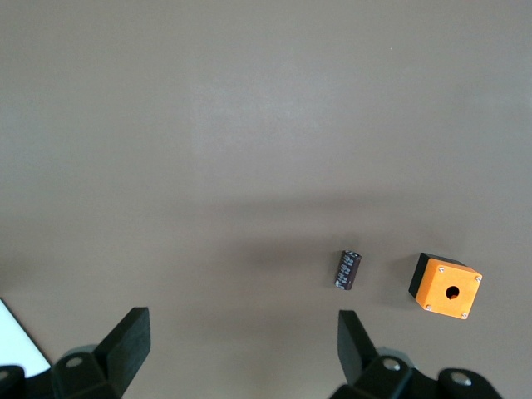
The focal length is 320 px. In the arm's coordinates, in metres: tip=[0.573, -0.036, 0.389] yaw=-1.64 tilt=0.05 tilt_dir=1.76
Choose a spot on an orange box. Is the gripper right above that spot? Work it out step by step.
Orange box: at (446, 286)
Going straight down, the gripper lands at: (270, 206)
Error right in the picture ≈ 0.274 m
Error up in the picture ≈ -0.116 m
Picture right, in the arm's axes = (cos(yaw), sin(yaw)) = (cos(-1.64), sin(-1.64)) = (-0.069, -0.998)
Picture up, in the arm's axes = (-sin(yaw), cos(yaw)) = (0.998, -0.069)
Move = error right · picture right + error up · picture up = 0.274 · (-0.069, -0.998) + (-0.116) · (0.998, -0.069) = (-0.135, -0.265) m
Goal = tip + move = (0.573, -0.036) + (-0.135, -0.265) = (0.438, -0.301) m
Length of the move = √((-0.135)² + (-0.265)²) = 0.297 m
Lined up (within 0.02 m)? 0.297 ≥ 0.02, so no
